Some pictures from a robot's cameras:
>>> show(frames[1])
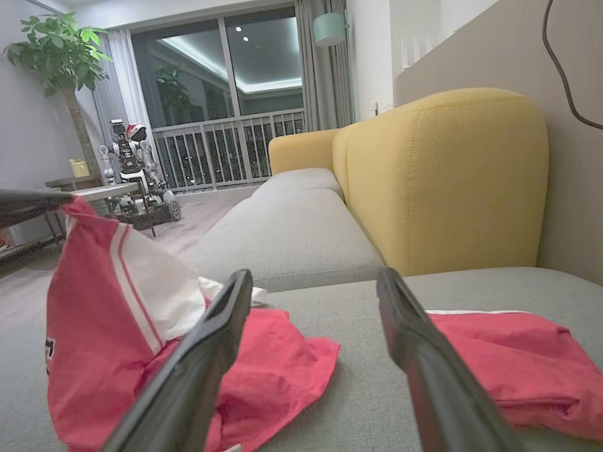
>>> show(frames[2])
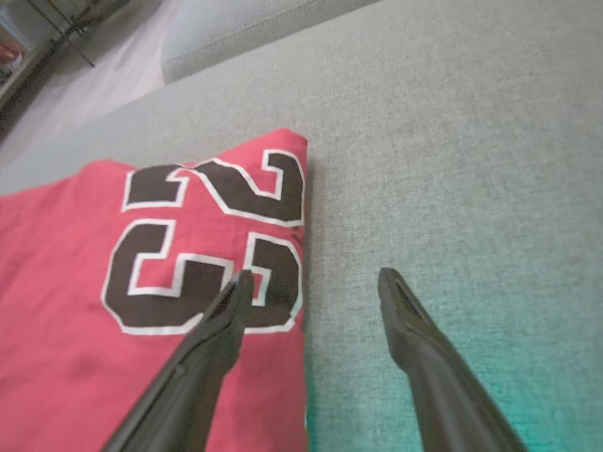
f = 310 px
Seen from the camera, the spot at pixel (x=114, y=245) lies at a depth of 0.12m.
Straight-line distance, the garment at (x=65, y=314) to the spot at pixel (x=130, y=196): 0.06m.
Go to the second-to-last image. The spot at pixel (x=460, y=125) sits 0.58m from the camera.
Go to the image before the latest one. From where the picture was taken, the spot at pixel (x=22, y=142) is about 2.67m away.
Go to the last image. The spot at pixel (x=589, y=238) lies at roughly 0.10m from the camera.
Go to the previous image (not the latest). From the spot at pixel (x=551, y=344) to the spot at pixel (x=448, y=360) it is 0.30m.
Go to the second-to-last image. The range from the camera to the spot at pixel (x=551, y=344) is 0.27m.
